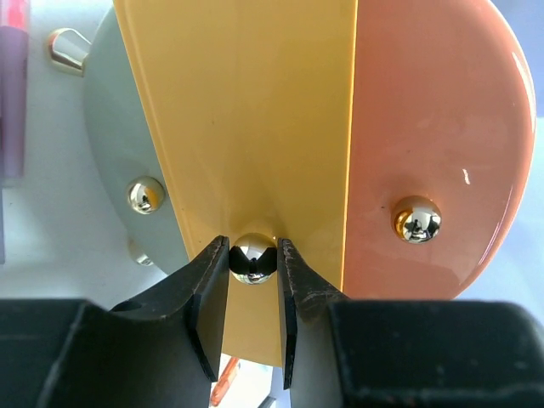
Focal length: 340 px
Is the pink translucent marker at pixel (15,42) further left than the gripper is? Yes.
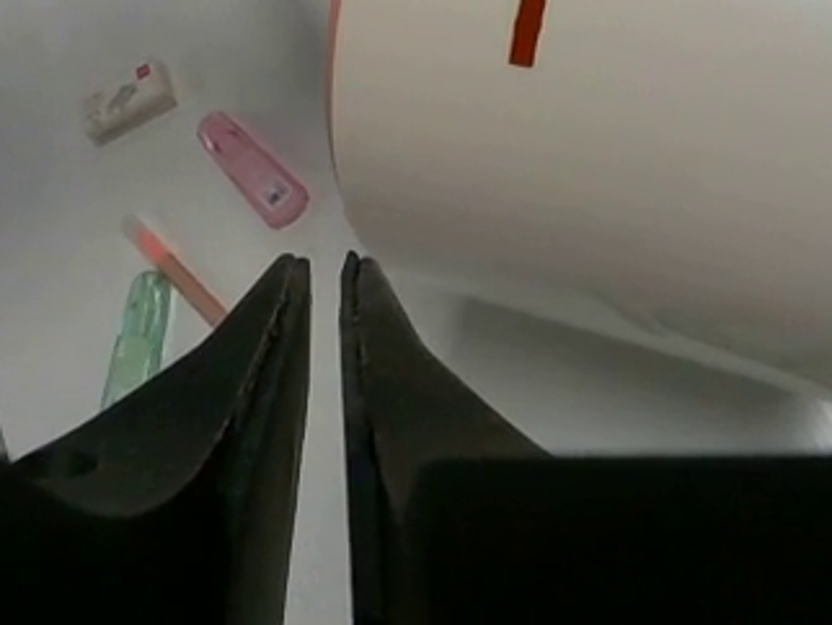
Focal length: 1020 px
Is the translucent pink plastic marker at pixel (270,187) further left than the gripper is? Yes.
